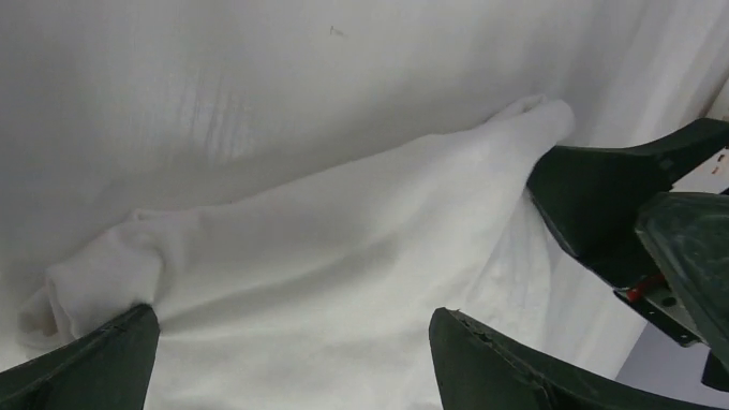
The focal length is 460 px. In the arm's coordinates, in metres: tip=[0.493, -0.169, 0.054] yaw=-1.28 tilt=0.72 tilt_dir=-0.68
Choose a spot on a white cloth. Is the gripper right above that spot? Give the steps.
White cloth: pixel (294, 279)
Spot straight below the gripper: (259, 283)
Offset right in the picture ≈ 0.015 m
Offset up in the picture ≈ -0.003 m
Picture right, in the arm's axes = (cos(yaw), sin(yaw)) = (cos(-1.28), sin(-1.28)) = (0.287, -0.958)
Picture up, in the arm's axes = (-sin(yaw), cos(yaw)) = (0.958, 0.287)
Move = offset right * picture right + offset up * picture up = 0.015 * (0.287, -0.958) + (-0.003) * (0.958, 0.287) = (0.001, -0.015) m
New position = tip + move = (0.493, -0.169) + (0.001, -0.015) = (0.494, -0.184) m
Distance to move = sqrt(0.001^2 + (-0.015)^2) = 0.015 m
Lined up (within 0.02 m)? 0.015 < 0.02, so yes
